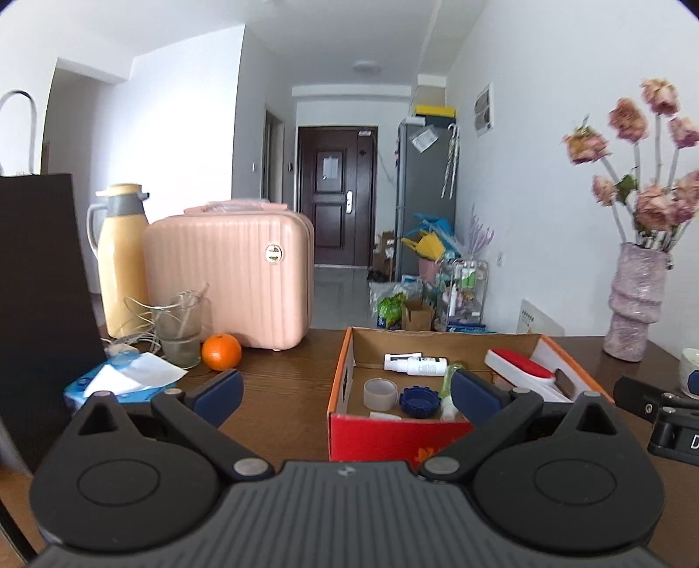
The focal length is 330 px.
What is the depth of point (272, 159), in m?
3.861
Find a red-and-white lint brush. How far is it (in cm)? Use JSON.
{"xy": [522, 372], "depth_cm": 34.8}
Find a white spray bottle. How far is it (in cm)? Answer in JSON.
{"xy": [415, 363], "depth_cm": 48.6}
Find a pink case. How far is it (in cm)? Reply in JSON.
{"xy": [232, 289], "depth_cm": 51.8}
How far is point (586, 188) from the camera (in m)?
0.940
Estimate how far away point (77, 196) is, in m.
2.645
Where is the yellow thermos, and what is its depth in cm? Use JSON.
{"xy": [120, 262], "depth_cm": 52.4}
